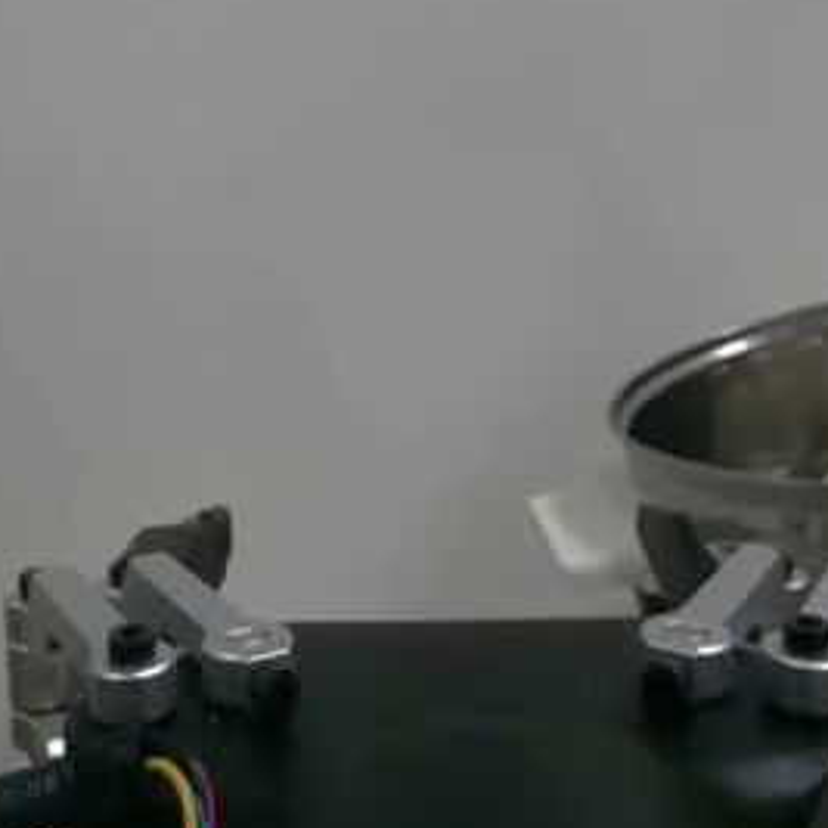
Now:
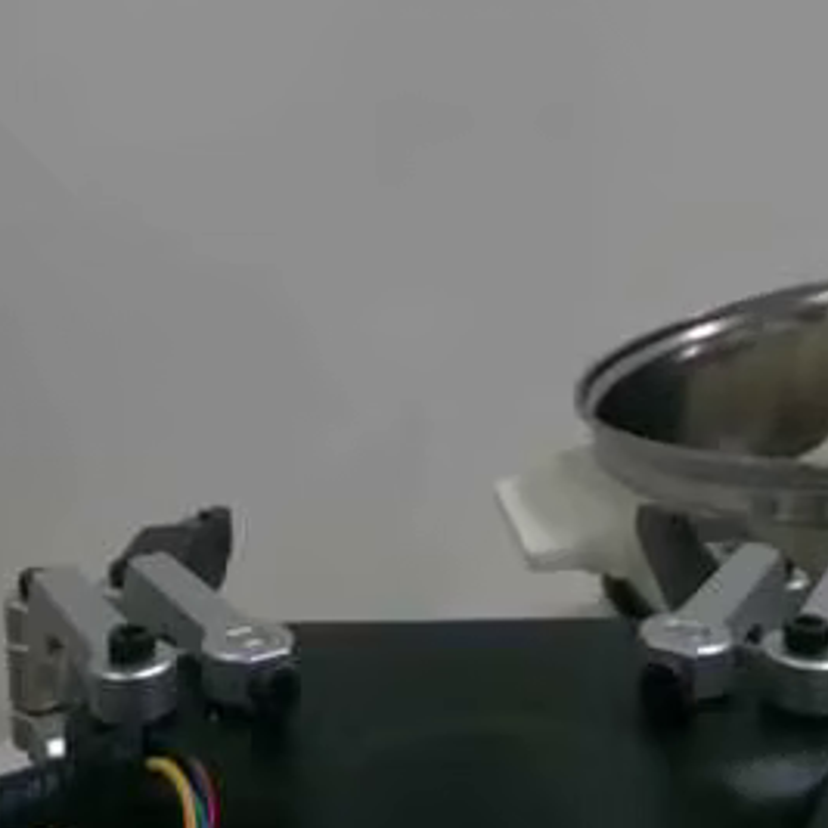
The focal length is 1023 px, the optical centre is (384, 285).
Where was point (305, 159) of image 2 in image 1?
[337, 180]
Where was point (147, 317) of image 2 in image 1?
[183, 335]
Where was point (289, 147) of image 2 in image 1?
[322, 168]
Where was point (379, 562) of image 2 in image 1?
[411, 576]
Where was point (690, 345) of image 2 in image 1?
[721, 363]
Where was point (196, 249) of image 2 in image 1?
[231, 268]
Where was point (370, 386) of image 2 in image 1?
[402, 402]
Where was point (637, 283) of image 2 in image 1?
[665, 300]
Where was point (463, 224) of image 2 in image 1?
[493, 243]
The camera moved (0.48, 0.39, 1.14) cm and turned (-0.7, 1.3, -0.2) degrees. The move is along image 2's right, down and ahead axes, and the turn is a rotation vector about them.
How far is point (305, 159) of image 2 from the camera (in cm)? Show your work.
Match in image 1: (337, 180)
Lens distortion: small
Without the rotation = (337, 180) rotated by (0.7, -1.3, 0.2) degrees = (314, 167)
Disparity in x = 314 − 305 = 9 px, too small to triangulate
Depth ≈ 66.7 cm
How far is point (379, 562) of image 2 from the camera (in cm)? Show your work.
Match in image 1: (411, 576)
Lens distortion: small
Without the rotation = (411, 576) rotated by (0.7, -1.3, 0.2) degrees = (387, 562)
Disparity in x = 387 − 379 = 8 px, too small to triangulate
Depth ≈ 70.4 cm
